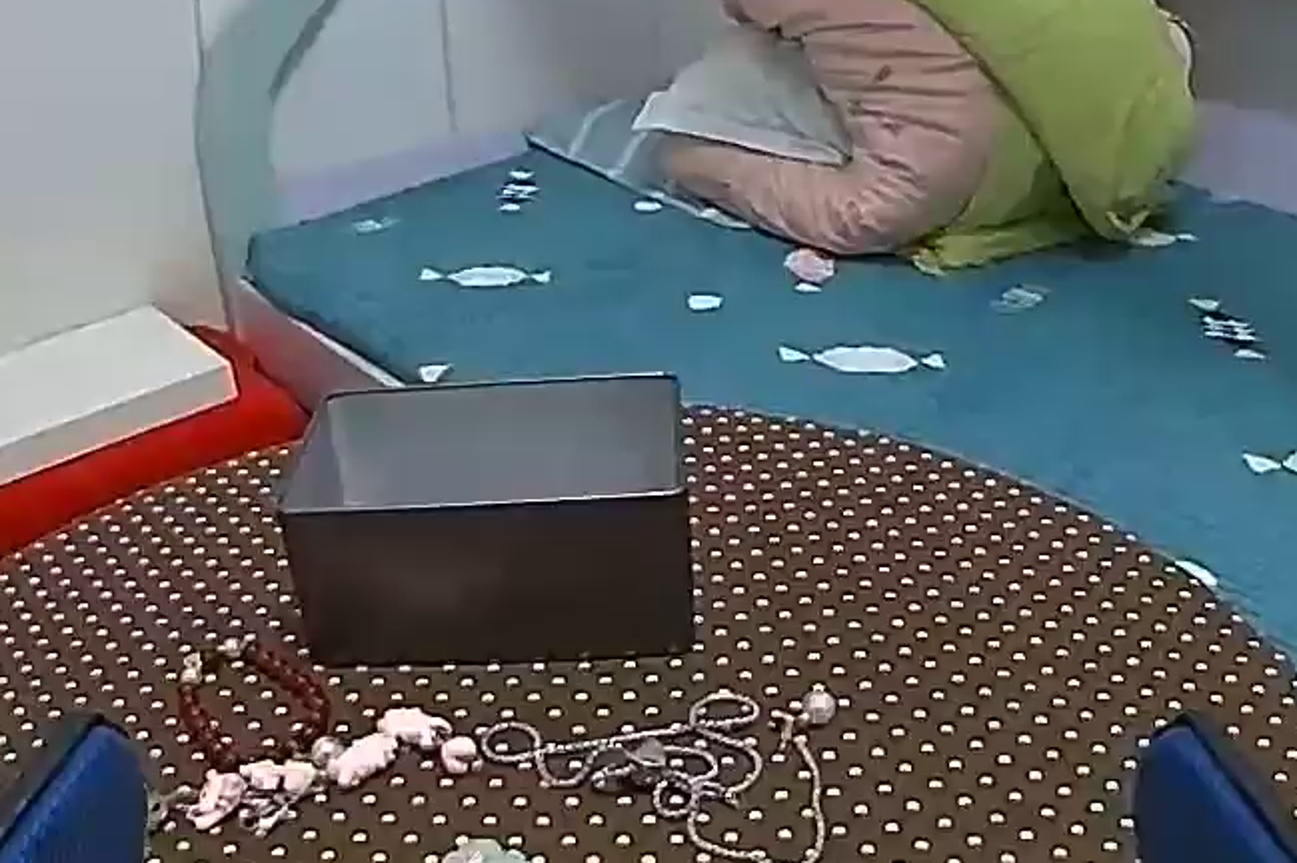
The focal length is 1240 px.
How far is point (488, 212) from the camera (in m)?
1.75
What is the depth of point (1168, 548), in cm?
94.5
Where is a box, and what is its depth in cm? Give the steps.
Location: (456, 524)
Edges: (285, 535), (686, 513)
Apparent span = sqrt((686 - 285)**2 + (535 - 513)**2) = 402 px
Actual span ~ 13.9 cm
Distance = focal length * actual span / apparent span = 1240 * 13.9 / 402 = 42.9 cm
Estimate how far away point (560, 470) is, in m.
0.43
